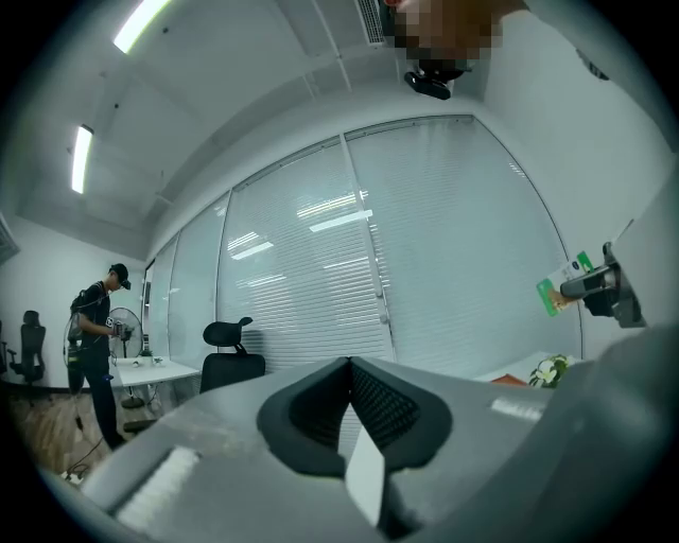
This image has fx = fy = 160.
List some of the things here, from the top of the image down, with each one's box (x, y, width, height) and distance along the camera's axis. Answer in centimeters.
white window blind: [217, 144, 173, 228], 82.7 cm
black office chair: [199, 317, 66, 76], 64.0 cm

